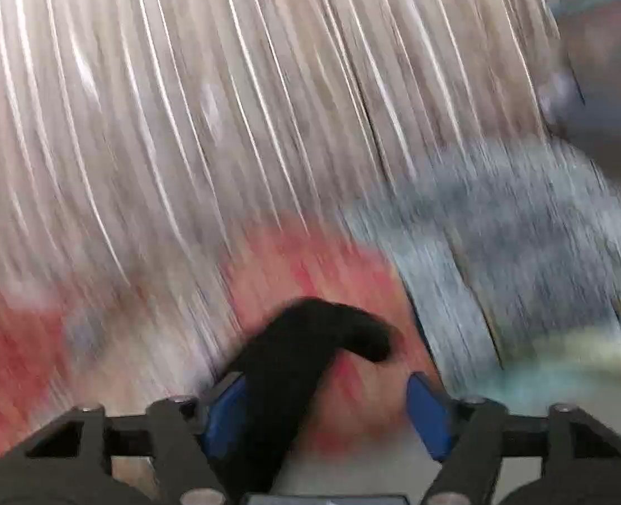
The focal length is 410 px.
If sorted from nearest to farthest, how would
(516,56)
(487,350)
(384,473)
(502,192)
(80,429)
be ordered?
(80,429), (384,473), (487,350), (502,192), (516,56)

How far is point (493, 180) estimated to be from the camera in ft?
2.101

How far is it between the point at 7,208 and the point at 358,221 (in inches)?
46.35

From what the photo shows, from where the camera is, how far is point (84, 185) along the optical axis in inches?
44.33

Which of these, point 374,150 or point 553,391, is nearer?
point 553,391

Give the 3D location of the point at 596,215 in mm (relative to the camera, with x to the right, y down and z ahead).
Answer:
(430, -64, 527)

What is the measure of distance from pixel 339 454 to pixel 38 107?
4.085 feet

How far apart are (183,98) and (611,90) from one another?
3.629 feet

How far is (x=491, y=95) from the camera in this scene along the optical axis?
3.378 ft

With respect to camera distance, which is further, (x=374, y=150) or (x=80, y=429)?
(x=374, y=150)

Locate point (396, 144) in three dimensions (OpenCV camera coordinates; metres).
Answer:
(0.230, -0.298, 1.103)

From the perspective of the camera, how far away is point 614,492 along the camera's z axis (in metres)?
0.045

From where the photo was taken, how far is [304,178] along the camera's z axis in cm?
114.6

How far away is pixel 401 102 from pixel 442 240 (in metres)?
0.623

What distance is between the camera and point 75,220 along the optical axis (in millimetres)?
1163

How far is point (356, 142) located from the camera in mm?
1106

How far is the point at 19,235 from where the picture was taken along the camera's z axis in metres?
1.158

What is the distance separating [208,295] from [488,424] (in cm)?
66.1

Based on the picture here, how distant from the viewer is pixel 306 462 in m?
0.490

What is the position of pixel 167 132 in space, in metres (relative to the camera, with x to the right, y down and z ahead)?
(-0.395, -0.335, 1.080)

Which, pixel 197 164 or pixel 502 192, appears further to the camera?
pixel 197 164

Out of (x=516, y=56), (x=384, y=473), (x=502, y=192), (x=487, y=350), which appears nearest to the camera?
(x=384, y=473)

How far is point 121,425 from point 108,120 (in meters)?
1.191
